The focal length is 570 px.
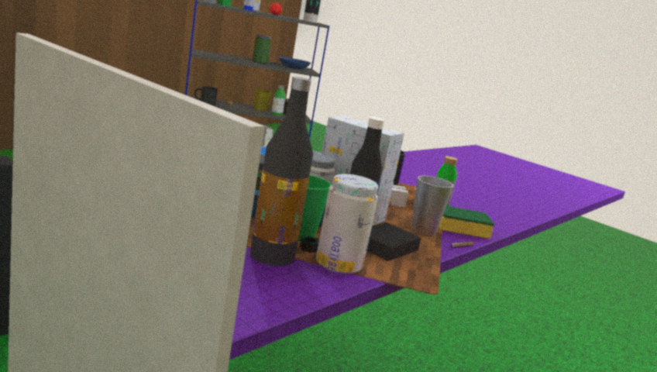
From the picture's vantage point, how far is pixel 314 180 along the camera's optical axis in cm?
108.5

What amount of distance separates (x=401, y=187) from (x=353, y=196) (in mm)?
494

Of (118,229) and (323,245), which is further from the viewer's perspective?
(323,245)

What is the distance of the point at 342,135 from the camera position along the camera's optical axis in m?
1.198

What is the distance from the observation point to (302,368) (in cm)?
225.8

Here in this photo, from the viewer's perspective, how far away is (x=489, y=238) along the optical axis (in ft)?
4.109

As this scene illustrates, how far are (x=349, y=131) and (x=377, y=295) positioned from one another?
1.262ft

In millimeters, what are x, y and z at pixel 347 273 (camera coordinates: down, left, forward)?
(146, -32, 950)

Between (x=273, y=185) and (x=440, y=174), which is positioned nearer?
(x=273, y=185)

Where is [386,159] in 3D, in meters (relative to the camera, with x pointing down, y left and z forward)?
(-0.054, -0.116, 1.152)

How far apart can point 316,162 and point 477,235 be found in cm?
39.4

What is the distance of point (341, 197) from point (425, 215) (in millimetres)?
327

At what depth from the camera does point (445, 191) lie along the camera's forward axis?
1.160m

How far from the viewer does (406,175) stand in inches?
65.57

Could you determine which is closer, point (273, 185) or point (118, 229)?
point (118, 229)

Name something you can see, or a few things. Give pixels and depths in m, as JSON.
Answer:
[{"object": "cup", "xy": [429, 204], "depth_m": 1.169}, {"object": "nut", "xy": [309, 244], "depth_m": 1.002}, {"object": "box", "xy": [391, 242], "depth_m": 1.050}, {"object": "sponge", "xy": [466, 222], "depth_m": 1.243}]

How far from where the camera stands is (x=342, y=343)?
2481mm

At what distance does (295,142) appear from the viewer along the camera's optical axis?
2.888 feet
